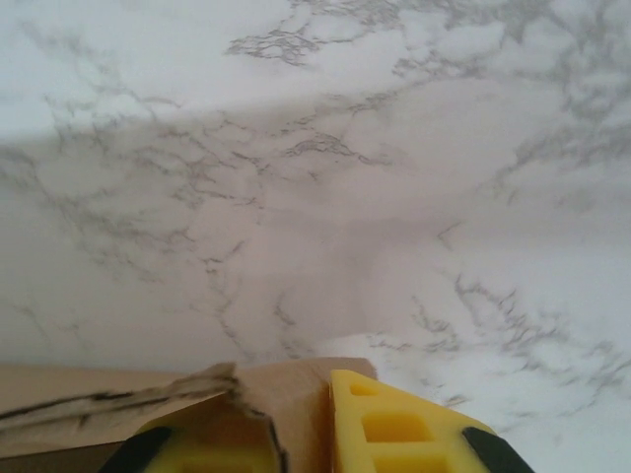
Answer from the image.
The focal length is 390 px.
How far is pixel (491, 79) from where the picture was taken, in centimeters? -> about 22.3 centimeters
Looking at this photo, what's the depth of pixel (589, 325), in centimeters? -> about 19.0 centimeters
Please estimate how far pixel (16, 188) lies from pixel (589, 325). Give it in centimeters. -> about 38.2 centimeters
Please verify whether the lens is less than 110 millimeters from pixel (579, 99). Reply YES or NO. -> NO
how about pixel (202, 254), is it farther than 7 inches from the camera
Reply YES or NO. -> YES
